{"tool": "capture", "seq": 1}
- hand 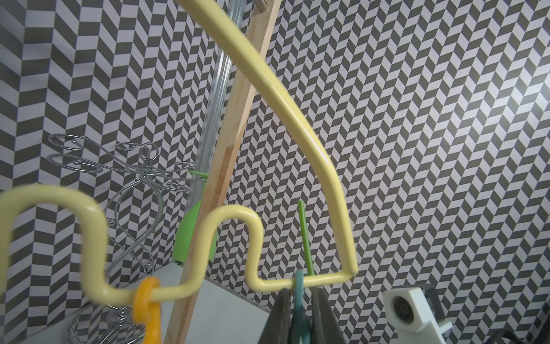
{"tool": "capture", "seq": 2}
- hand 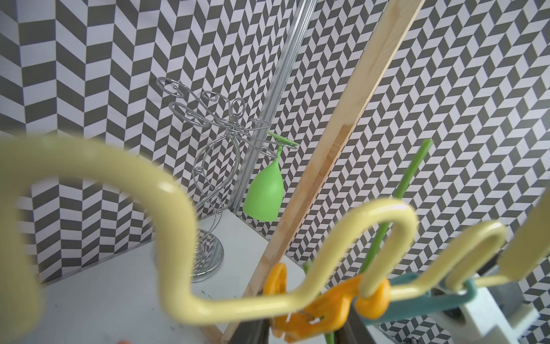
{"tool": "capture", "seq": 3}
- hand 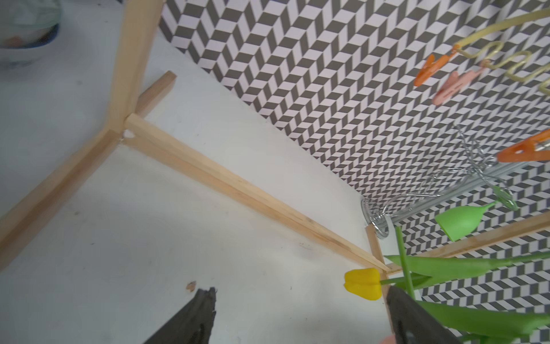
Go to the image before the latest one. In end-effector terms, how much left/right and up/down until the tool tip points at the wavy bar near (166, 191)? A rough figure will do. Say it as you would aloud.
left two centimetres and up seven centimetres
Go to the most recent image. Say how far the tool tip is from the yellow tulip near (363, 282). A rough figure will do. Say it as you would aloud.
eighteen centimetres
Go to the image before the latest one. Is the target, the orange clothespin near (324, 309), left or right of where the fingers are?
right
